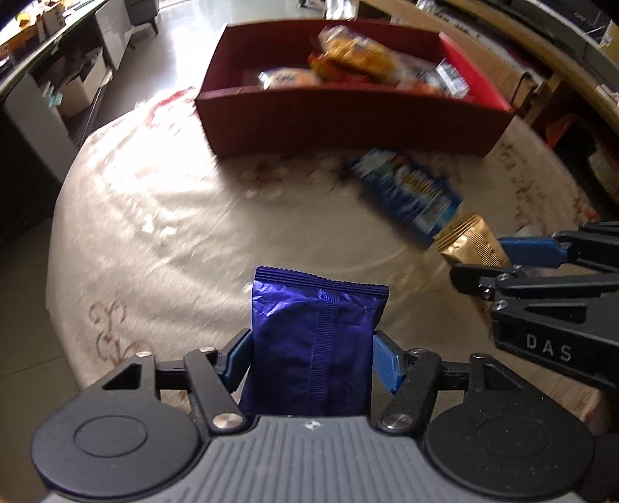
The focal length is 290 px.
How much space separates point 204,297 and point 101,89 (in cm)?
84.3

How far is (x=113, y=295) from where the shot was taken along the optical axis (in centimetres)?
18.2

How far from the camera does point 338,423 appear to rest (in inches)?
2.40

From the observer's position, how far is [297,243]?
0.205 meters

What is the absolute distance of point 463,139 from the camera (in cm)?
22.6

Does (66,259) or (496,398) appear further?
(66,259)

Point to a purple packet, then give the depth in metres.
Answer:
[313, 341], 0.140 metres

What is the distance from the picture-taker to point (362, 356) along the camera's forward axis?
139 millimetres

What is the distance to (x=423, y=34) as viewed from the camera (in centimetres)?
25.6

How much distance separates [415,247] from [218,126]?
0.586 ft

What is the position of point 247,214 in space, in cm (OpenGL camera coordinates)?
(-4.9, 4.1, -21.1)

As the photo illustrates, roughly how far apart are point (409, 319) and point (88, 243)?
27.0cm

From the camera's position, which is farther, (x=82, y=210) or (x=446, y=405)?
(x=82, y=210)

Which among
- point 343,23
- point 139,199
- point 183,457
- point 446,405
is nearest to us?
point 183,457

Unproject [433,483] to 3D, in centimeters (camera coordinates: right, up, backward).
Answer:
(2.3, -4.0, -3.9)

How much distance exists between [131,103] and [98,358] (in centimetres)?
91.2

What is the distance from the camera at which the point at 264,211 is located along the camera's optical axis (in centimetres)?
21.3

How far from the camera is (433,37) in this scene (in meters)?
0.258
